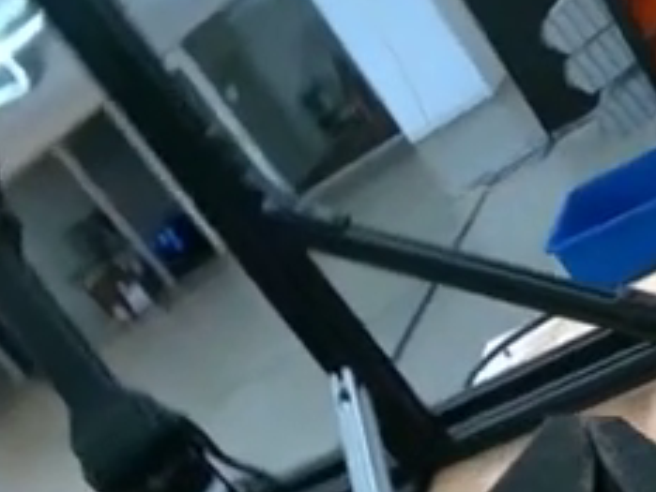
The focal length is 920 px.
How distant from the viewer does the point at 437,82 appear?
195.57 inches

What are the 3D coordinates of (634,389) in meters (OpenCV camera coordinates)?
(0.207, 0.097, 0.583)

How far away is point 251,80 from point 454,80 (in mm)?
1092

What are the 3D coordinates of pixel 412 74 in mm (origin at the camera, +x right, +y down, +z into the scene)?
(479, -929, 4985)

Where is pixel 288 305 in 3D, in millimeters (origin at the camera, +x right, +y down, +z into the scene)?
(-24, 42, 646)

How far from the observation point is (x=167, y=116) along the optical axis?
2.037ft

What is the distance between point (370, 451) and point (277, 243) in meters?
0.158

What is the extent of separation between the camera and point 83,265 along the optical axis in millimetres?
5250

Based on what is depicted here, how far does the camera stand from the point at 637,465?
8.4cm

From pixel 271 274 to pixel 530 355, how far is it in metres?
0.225

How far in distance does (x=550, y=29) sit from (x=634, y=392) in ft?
6.962

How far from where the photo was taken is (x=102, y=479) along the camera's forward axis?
786mm

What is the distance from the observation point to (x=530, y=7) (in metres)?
3.597

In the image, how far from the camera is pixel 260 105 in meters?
5.113

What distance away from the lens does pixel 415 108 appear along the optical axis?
5036 millimetres

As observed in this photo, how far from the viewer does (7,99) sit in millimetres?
5054

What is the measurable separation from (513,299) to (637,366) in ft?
0.312
